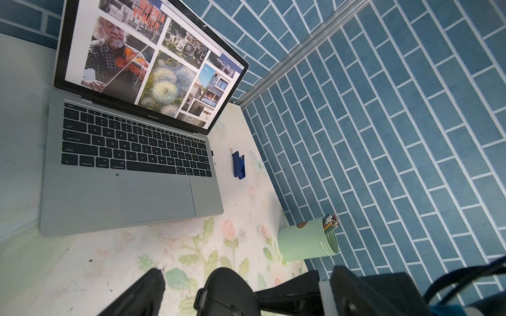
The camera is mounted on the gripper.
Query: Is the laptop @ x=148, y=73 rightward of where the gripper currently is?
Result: Nope.
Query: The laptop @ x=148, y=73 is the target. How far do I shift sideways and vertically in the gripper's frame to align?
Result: Left 7.2 inches, up 3.5 inches.
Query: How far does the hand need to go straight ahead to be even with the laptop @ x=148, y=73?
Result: 12.1 inches.
